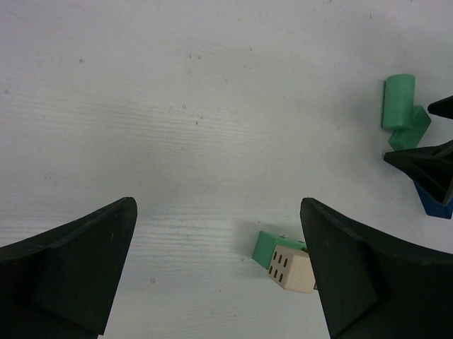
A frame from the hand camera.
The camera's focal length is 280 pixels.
Work out how far the green cylinder at (400, 85) is from the green block at (266, 243).
Answer: 23.4 centimeters
Of the green cylinder and the green block at (266, 243), which is a longer way from the camera?
Answer: the green cylinder
how long is the green cylinder actually, not in the image
Answer: 6.2 centimeters
